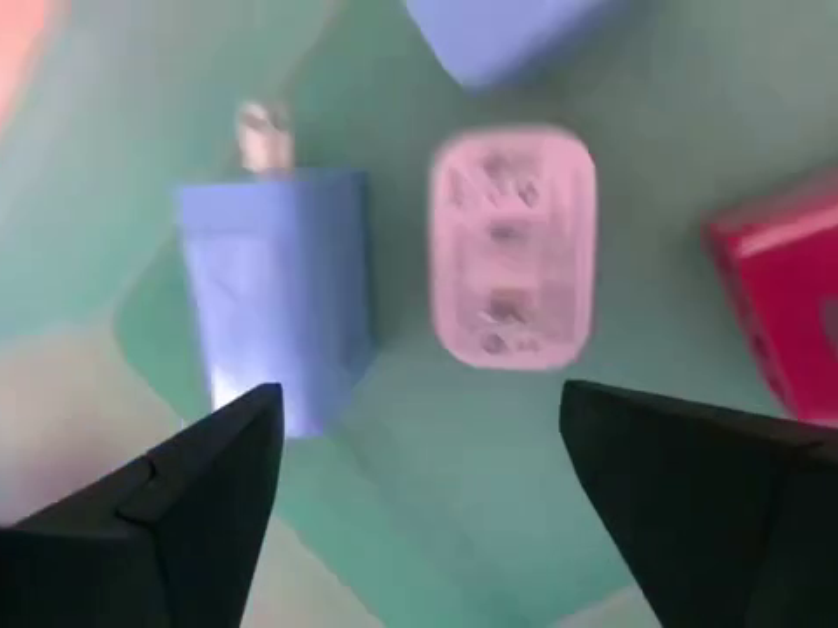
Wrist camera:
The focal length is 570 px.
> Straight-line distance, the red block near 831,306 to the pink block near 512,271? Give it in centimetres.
6.0 centimetres
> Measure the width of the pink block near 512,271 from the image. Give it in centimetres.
2.8 centimetres
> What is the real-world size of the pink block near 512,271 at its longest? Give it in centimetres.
4.2 centimetres
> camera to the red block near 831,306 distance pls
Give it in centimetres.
10.2 centimetres
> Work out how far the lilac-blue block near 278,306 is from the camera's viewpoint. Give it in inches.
4.6 inches
